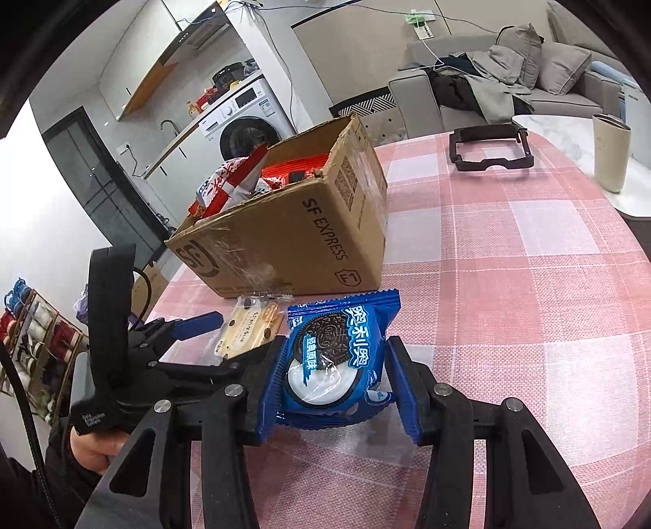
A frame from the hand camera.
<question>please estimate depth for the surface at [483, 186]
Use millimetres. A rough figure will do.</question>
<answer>233 millimetres</answer>
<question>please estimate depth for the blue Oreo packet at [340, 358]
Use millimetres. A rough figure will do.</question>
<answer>101 millimetres</answer>
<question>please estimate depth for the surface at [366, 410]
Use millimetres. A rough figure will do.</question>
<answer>94 millimetres</answer>
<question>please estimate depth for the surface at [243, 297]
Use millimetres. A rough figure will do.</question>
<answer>241 millimetres</answer>
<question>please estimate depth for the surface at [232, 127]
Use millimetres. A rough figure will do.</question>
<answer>1393 millimetres</answer>
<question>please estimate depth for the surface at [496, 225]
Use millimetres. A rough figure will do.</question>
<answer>189 millimetres</answer>
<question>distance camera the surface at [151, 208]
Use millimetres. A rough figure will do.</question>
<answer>2235 millimetres</answer>
